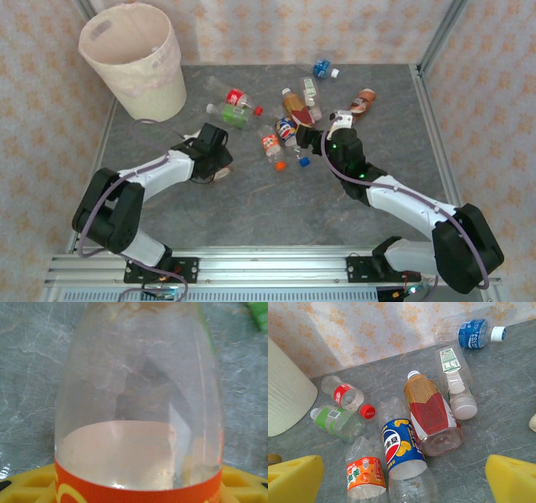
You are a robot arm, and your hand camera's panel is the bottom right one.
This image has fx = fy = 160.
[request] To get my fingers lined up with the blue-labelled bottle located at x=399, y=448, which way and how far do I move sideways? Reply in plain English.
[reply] From here, 0.007 m left.
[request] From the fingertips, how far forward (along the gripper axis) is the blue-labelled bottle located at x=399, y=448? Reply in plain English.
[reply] Looks like 0.111 m.
